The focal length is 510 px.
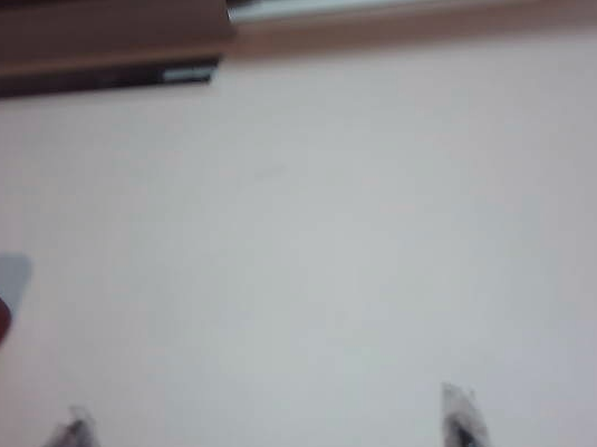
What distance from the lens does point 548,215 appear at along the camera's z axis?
0.279 m

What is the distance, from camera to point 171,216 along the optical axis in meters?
0.340

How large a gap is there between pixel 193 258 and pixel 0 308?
0.107 m

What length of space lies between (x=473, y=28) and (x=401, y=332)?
1.102ft

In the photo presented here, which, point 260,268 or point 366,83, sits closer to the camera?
point 260,268

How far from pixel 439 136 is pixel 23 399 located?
0.958 ft

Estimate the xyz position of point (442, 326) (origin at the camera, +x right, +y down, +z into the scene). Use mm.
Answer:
(69, 49, 240)

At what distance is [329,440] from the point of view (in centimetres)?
21.1

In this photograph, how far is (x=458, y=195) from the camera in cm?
30.3

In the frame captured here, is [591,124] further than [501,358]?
Yes

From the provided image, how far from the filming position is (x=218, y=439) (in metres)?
0.220

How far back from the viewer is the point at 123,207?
1.172 ft

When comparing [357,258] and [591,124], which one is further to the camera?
[591,124]

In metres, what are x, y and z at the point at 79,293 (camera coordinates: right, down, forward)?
(-0.128, 0.041, 0.302)

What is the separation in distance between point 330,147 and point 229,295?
14.2 cm

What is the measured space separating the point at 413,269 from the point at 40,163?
1.049ft

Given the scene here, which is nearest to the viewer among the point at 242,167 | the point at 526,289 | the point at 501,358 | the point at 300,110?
the point at 501,358

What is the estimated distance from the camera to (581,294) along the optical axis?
0.782 feet

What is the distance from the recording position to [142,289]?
0.295m

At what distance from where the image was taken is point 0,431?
24.4 centimetres

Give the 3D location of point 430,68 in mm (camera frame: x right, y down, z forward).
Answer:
(110, -129, 422)

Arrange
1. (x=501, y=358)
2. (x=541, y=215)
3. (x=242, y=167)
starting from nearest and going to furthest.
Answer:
(x=501, y=358) < (x=541, y=215) < (x=242, y=167)

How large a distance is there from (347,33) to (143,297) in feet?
1.111
